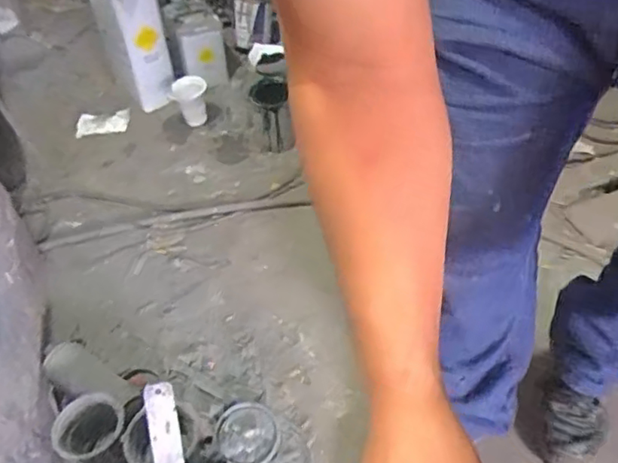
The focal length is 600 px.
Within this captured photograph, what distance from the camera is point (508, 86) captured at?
0.508 meters

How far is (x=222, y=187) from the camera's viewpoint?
54.68 inches

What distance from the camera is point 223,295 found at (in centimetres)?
112.2

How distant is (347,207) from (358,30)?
3.99 inches

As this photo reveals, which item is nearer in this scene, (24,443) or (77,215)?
(24,443)

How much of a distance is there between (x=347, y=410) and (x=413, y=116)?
0.675 m

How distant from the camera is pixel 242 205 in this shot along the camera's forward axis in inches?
51.64

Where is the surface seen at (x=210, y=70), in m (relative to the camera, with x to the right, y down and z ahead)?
(-0.259, -0.425, 1.582)

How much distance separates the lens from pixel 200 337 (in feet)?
3.472

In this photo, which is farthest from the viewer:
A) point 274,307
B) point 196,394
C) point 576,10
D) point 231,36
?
point 231,36

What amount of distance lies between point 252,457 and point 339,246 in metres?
0.612

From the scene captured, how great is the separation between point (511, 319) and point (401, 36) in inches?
19.02

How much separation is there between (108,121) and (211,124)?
28.5 cm

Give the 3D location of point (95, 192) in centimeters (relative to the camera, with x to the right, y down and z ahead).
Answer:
(-49.3, -9.1, 138.7)

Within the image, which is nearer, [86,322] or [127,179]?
[86,322]

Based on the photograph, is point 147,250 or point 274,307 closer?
point 274,307

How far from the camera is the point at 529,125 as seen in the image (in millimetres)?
519

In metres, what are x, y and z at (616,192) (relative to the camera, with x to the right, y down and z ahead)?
(0.582, -0.075, 1.136)

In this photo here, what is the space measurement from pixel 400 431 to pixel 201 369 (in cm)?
73.7

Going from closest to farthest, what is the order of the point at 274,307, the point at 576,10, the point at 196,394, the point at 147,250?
the point at 576,10, the point at 196,394, the point at 274,307, the point at 147,250

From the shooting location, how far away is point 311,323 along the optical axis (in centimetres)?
104.0

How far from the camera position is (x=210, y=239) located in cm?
123.3

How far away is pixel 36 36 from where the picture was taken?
1.856m
